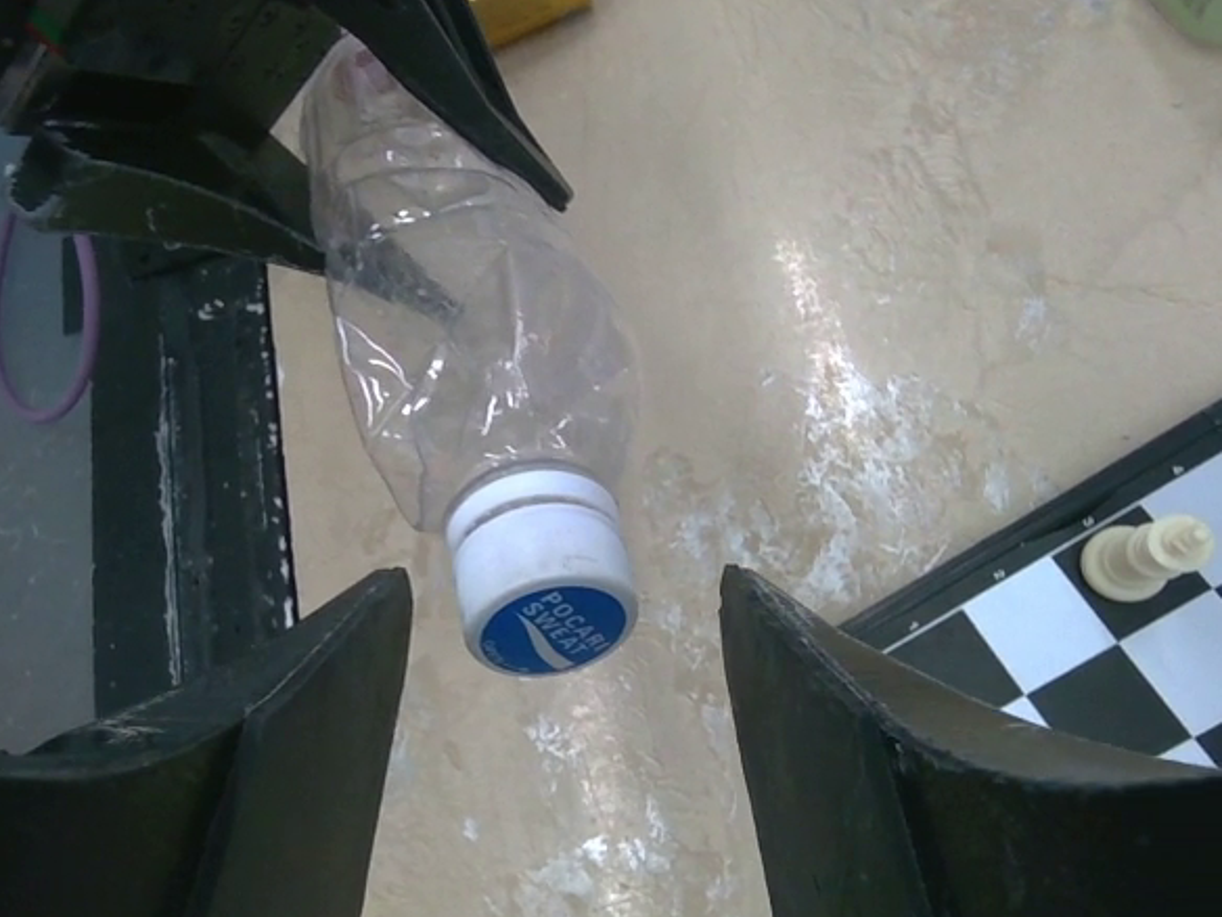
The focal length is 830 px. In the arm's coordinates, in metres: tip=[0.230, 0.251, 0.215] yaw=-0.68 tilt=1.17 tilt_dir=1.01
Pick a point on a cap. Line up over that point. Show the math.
Cap: pixel (545, 591)
Where the gripper would land: (561, 586)
Error right in the picture ≈ 0.004 m
Error up in the picture ≈ -0.005 m
Picture right, in the arm's axes = (cos(yaw), sin(yaw)) = (cos(-0.68), sin(-0.68)) = (0.778, -0.629)
Picture up, in the arm's axes = (-sin(yaw), cos(yaw)) = (0.629, 0.778)
Move = error right × picture right + error up × picture up = 0.004 × (0.778, -0.629) + (-0.005) × (0.629, 0.778) = (0.000, -0.006) m
New position = tip + move = (0.230, 0.251) + (0.000, -0.006) = (0.230, 0.245) m
Distance to move = √(0.000² + (-0.006)²) = 0.006 m
Already lined up (within 0.02 m)? 0.006 < 0.02, so yes
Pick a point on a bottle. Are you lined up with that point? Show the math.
Bottle: pixel (484, 350)
Where the gripper would land: (561, 586)
Error right in the picture ≈ -0.011 m
Error up in the picture ≈ 0.042 m
Picture right, in the arm's axes = (cos(yaw), sin(yaw)) = (cos(-0.68), sin(-0.68)) = (0.778, -0.629)
Picture up, in the arm's axes = (-sin(yaw), cos(yaw)) = (0.629, 0.778)
Move = error right × picture right + error up × picture up = -0.011 × (0.778, -0.629) + 0.042 × (0.629, 0.778) = (0.018, 0.040) m
New position = tip + move = (0.230, 0.251) + (0.018, 0.040) = (0.248, 0.291) m
Distance to move = √(0.018² + 0.040²) = 0.044 m
Lined up (within 0.02 m)? 0.044 ≥ 0.02, so no
